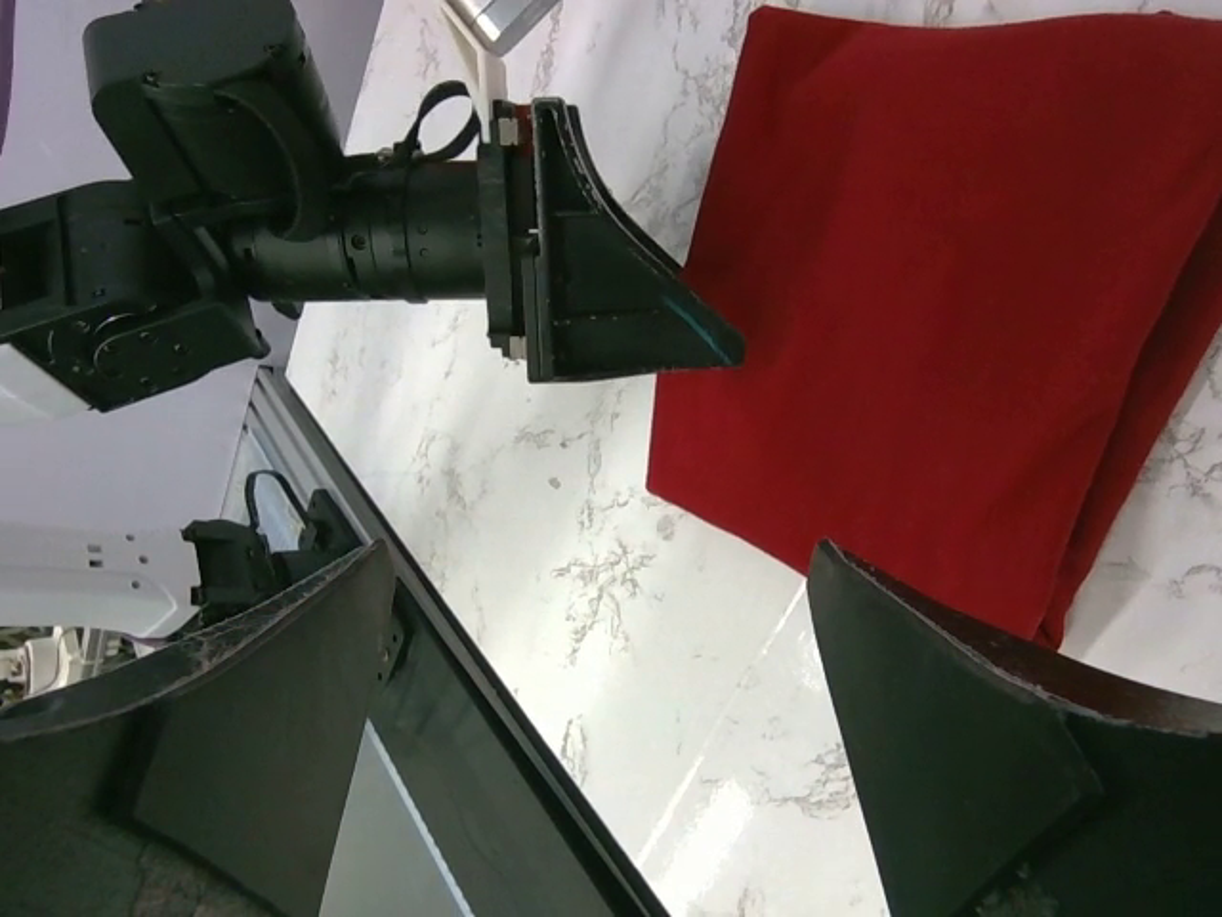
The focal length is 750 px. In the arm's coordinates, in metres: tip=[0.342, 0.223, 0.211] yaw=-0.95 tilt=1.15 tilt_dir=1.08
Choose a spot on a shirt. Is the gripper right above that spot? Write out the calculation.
Shirt: pixel (955, 287)
Spot straight below the gripper: (935, 546)
Gap right in the image ≈ 0.013 m
Gap up in the image ≈ 0.095 m
Image right, in the arm's axes = (cos(yaw), sin(yaw)) = (cos(-0.95), sin(-0.95)) = (0.582, -0.813)
Image up, in the arm's axes = (-sin(yaw), cos(yaw)) = (0.813, 0.582)
Move = gap right · image right + gap up · image up = 0.013 · (0.582, -0.813) + 0.095 · (0.813, 0.582) = (0.085, 0.045) m
New position = tip + move = (0.342, 0.223) + (0.085, 0.045) = (0.427, 0.268) m
Length of the move = √(0.085² + 0.045²) = 0.096 m
Lined up (within 0.02 m)? 0.096 ≥ 0.02, so no
